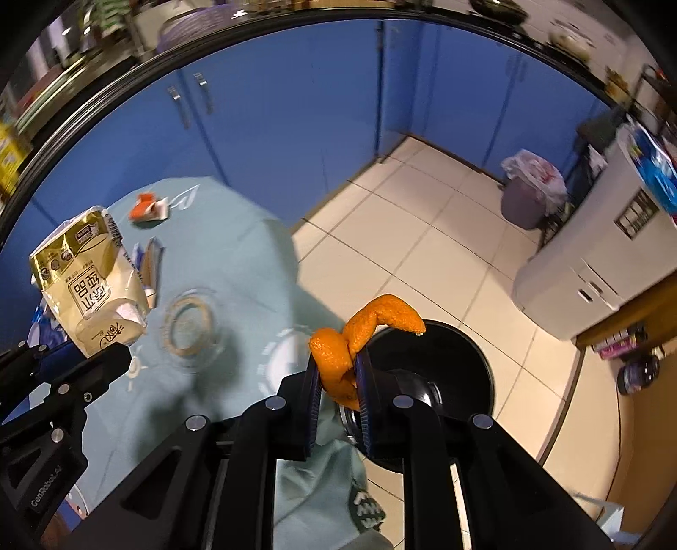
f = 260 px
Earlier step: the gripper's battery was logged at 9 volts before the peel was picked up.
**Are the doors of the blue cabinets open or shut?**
They are shut

**closer to camera: the round black bin at (444, 376) or the spot at (361, 211)?**
From the camera's viewpoint, the closer of the round black bin at (444, 376) and the spot at (361, 211) is the round black bin at (444, 376).

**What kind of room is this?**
A kitchen with a tiled floor

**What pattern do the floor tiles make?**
The pale square tiles form a grid with thin dark lines between them.

**i need the depth for the spot at (383, 196)**
The z-distance from the camera to the spot at (383, 196) is 108.9 cm.

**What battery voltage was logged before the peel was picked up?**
The battery was logged at 9 volts.

